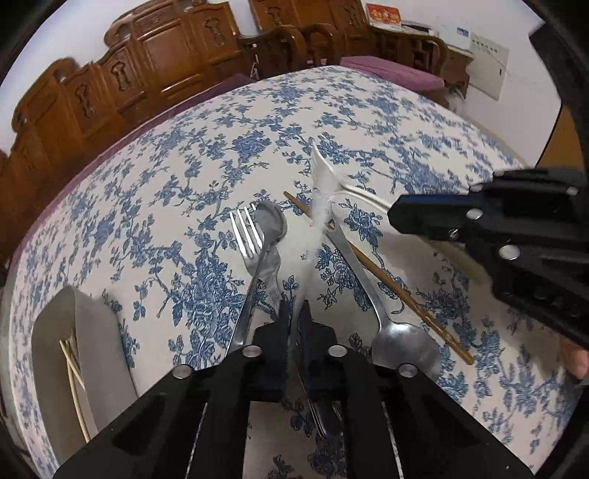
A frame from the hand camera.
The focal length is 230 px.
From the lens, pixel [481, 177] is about nineteen centimetres away.
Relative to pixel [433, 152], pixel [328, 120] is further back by five centimetres.
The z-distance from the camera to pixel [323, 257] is seventeen centimetres.
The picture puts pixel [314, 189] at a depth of twenty centimetres.
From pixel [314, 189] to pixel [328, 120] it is fourteen centimetres.
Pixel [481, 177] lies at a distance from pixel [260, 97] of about thirty-nine centimetres.
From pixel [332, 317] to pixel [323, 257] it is five centimetres.
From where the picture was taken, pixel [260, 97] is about thirty-six centimetres away.
